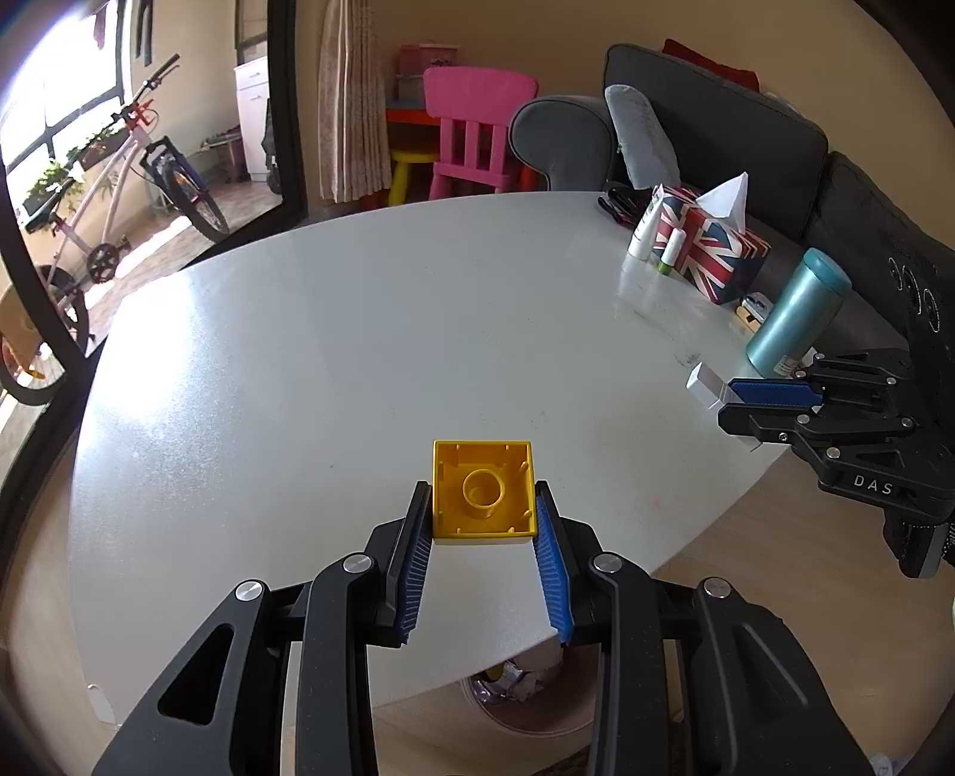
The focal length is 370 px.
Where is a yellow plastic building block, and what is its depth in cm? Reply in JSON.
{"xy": [482, 486], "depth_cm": 11.5}
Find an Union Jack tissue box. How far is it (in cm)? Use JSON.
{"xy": [721, 259], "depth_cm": 37.2}
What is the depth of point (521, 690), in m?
0.471
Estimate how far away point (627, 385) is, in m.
0.306
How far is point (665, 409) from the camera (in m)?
0.293
